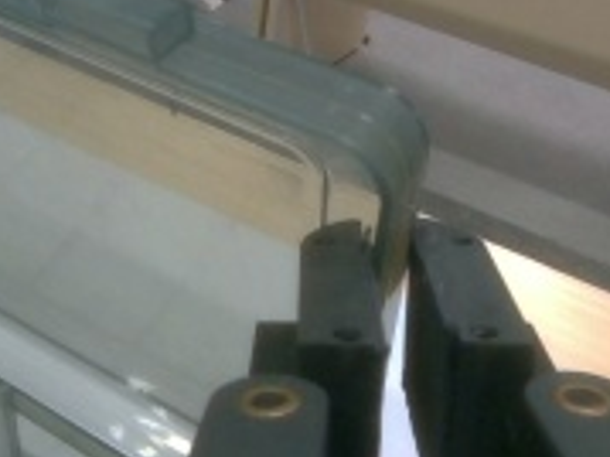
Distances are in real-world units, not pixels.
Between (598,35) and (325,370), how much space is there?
5.059 ft

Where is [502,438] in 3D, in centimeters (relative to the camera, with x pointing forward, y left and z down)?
(7.6, -2.0, 2.2)

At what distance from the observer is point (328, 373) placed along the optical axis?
0.077 m

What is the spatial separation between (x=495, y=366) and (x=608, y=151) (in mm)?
2113

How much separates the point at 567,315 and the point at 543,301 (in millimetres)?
13

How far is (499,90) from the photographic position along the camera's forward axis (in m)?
2.217

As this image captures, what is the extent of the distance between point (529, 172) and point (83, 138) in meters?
1.812

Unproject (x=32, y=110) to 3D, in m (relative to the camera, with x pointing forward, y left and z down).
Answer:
(0.150, 0.055, -0.024)

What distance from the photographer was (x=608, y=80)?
4.884 feet

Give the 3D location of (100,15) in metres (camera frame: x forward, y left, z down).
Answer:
(0.104, 0.028, -0.030)

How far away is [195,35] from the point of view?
0.351ft

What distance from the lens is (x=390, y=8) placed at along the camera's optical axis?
5.347ft

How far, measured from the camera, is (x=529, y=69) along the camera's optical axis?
2.385m

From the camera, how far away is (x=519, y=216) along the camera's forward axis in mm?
1671

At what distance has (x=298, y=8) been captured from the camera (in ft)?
5.682

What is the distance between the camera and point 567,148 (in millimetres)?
1985
